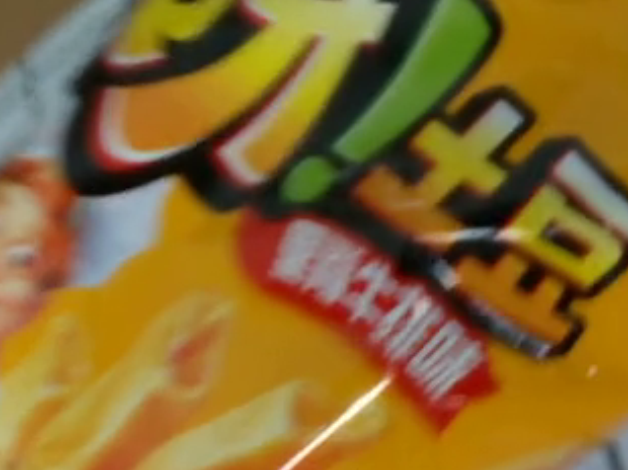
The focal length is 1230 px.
[request] depth check: the spot at (x=327, y=361) vs the spot at (x=86, y=43), which is farther
Answer in JSON.
[reply] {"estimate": "spot at (x=86, y=43)"}
[request] Estimate the distance from the camera to the spot at (x=473, y=317). Report lengths in cm. Answer in JSON.
[reply] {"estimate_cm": 20.2}
[request] i need the depth for the spot at (x=298, y=335)
Report lengths in cm. Answer in JSON.
[reply] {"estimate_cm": 21.1}
[request] Depth to the spot at (x=264, y=51), please. Report lengths in cm. Answer in JSON.
[reply] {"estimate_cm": 23.1}
[request] what is distance of the spot at (x=335, y=250) to the camera
Report lengths in cm. Answer in JSON.
[reply] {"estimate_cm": 21.1}
[request] what is distance of the spot at (x=503, y=450) to the camera
Report lengths in cm. Answer in JSON.
[reply] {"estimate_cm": 20.8}
[request] Distance between the spot at (x=335, y=250) and the spot at (x=264, y=51) please
Report lengths in cm. Answer in JSON.
[reply] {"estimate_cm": 4.4}
